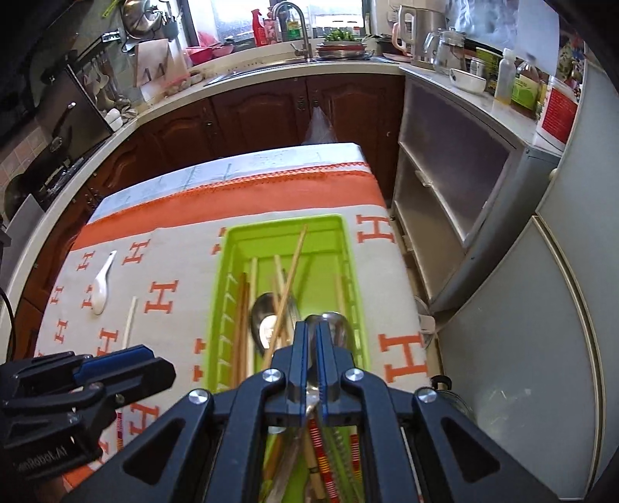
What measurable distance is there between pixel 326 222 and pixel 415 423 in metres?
0.193

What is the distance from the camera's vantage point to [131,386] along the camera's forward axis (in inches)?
3.08

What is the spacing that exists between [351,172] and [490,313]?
1.489 feet

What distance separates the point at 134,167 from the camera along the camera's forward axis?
2.319 feet

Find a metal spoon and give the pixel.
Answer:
[337, 321]

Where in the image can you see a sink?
(294, 60)

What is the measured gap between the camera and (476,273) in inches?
21.15

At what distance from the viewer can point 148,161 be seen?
2.579 feet

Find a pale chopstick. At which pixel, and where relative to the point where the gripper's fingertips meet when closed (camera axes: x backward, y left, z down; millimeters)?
(129, 323), offset (-96, 226, 34)

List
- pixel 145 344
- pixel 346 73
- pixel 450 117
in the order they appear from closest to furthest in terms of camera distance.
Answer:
pixel 145 344
pixel 450 117
pixel 346 73

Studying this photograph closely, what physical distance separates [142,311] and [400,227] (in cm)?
106.9

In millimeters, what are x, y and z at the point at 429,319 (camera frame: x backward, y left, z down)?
(-713, -400, 178)

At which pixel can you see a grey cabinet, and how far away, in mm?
(457,163), 483 mm

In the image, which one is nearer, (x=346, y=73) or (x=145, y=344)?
(x=145, y=344)

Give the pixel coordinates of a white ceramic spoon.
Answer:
[101,286]

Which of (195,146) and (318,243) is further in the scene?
(195,146)

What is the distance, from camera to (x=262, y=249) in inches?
9.71

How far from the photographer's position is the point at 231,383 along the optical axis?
0.173 m

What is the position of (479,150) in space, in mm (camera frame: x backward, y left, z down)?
(-378, -377, -258)

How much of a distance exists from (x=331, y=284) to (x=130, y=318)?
0.821ft

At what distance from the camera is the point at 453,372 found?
1.960 feet

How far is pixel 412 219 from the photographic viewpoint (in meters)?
0.877

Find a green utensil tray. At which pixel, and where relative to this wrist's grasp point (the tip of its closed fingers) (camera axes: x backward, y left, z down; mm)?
(286, 228), offset (-103, 24, -74)
